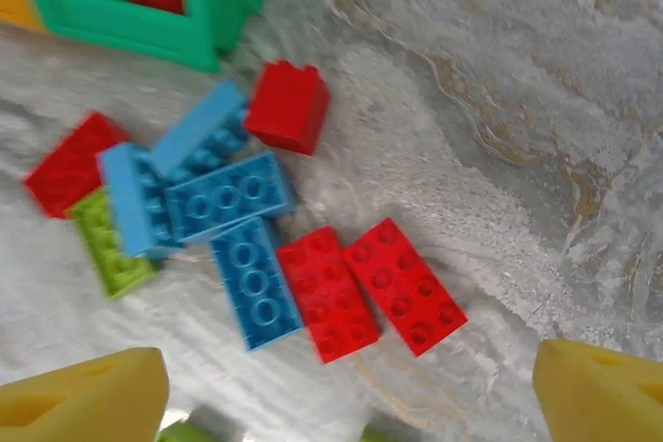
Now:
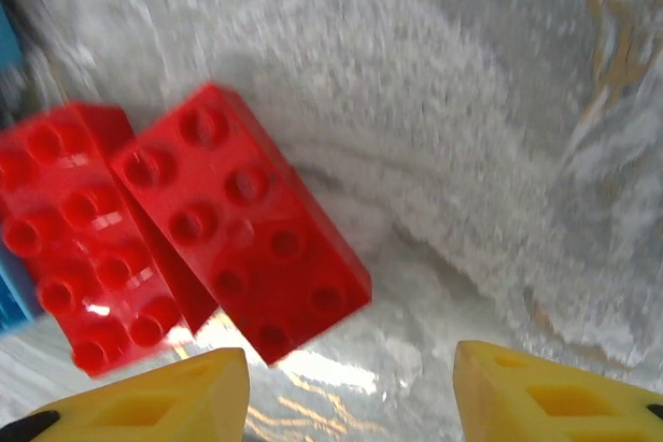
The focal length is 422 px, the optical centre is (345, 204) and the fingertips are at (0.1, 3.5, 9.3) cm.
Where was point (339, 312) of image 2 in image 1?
[452, 324]
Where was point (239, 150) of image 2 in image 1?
[403, 245]
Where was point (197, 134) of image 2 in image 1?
[384, 239]
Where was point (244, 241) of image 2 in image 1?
[406, 288]
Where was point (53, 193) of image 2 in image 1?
[315, 267]
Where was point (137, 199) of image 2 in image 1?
[354, 269]
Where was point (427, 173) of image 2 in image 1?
[491, 260]
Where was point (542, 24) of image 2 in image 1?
[542, 186]
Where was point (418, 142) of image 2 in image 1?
[485, 244]
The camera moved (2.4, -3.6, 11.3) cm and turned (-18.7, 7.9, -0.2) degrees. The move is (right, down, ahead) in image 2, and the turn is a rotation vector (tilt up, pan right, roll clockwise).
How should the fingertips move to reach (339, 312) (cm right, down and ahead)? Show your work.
Match in image 1: (452, 324)
Lens distortion: small
Corrected for the turn = (452, 324) rotated by (18.7, -7.9, 0.2) degrees = (388, 182)
Shift in y = 182 − 312 = -130 px
Pixels from centre = 182 − 204 = -22 px
Depth = (focal length × move down − pixels from centre × move ahead) ÷ shift = (422 × (-3.6) − (-22) × 11.3) ÷ (-130) = (-1519.2 − (-248.6)) ÷ (-130) = -1270.6 ÷ (-130) = 9.8 cm
Right of the camera = (x − centre x) × depth ÷ focal length = (339 − 345) × 9.8 ÷ 422 = -0.1 cm
Down from the camera = (y − centre y) × depth ÷ focal length = (312 − 204) × 9.8 ÷ 422 = 2.5 cm
Offset = (right, down, depth) − fingertips = (-0.1, 2.5, 9.8) − (0.1, 3.5, 9.3) = (-0.2, -1.0, 0.5) cm
Between the fingers? maybe
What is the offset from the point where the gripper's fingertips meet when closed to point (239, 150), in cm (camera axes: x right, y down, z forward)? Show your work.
Match in image 1: (403, 245)
Lens distortion: small
Corrected for the turn = (403, 245) rotated by (18.7, -7.9, 0.2) degrees = (345, 106)
Shift in x = 345 − 239 = 106 px
Pixels from centre = 345 − 345 = 0 px
Depth = (focal length × move right − pixels from centre × move ahead) ÷ shift = (422 × 2.4 − 0 × 11.3) ÷ 106 = (1012.8 − 0) ÷ 106 = 1012.8 ÷ 106 = 9.6 cm
Right of the camera = (x − centre x) × depth ÷ focal length = (239 − 345) × 9.6 ÷ 422 = -2.4 cm
Down from the camera = (y − centre y) × depth ÷ focal length = (150 − 204) × 9.6 ÷ 422 = -1.2 cm
Offset = (right, down, depth) − fingertips = (-2.4, -1.2, 9.6) − (0.1, 3.5, 9.3) = (-2.5, -4.7, 0.3) cm
Between the fingers? no
